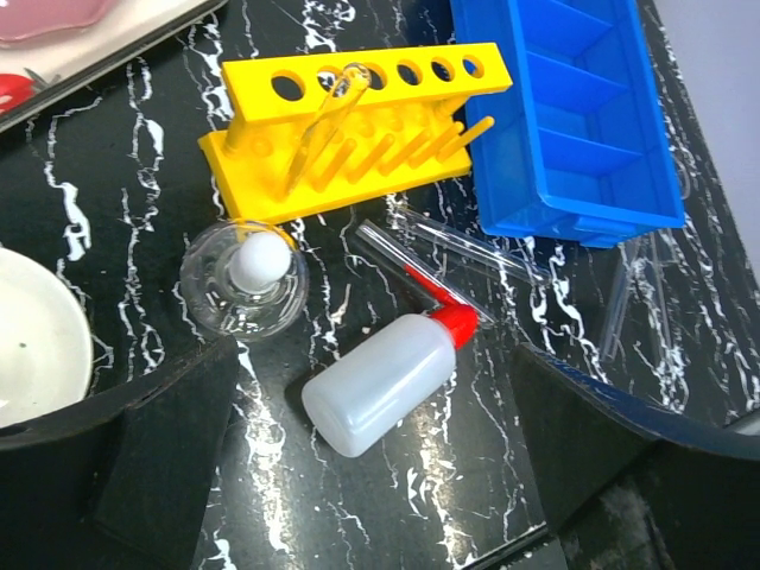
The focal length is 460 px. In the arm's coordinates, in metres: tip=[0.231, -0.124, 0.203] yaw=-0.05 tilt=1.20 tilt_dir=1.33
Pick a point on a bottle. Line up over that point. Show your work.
Bottle: pixel (380, 382)
Spot straight below the gripper: (252, 388)
Gap right in the image ≈ 0.072 m
Gap up in the image ≈ 0.004 m
Image right, in the arm's axes = (cos(yaw), sin(yaw)) = (cos(-0.05), sin(-0.05)) = (0.999, -0.050)
Image up, in the arm's axes = (-sin(yaw), cos(yaw)) = (0.050, 0.999)
Move = gap right × image right + gap up × image up = 0.072 × (0.999, -0.050) + 0.004 × (0.050, 0.999) = (0.072, 0.000) m
Target = tip + move = (0.231, -0.124) + (0.072, 0.000) = (0.303, -0.124) m
Distance to move = √(0.072² + 0.000²) = 0.072 m
Lined up before the move (within 0.02 m)? 0.072 ≥ 0.02, so no
